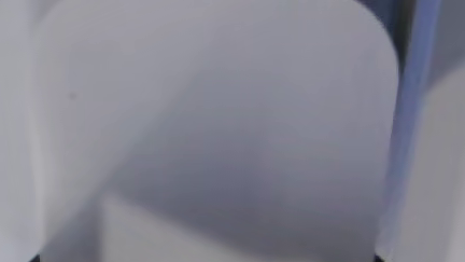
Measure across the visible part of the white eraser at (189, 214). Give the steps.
Actual size ≈ 5.7 cm
Opposite edges: (56, 214), (379, 214)
Apparent size = 379 − 56 = 323 px
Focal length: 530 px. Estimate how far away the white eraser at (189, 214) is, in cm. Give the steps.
Distance from the camera = focal length × actual size / apparent size = 530 × 5.7 / 323 = 9.4 cm
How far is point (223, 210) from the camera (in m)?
0.093
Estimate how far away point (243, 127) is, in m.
0.089
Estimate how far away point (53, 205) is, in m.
0.093
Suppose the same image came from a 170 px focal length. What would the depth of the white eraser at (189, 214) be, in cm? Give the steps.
Distance from the camera = focal length × actual size / apparent size = 170 × 5.7 / 323 = 3.0 cm
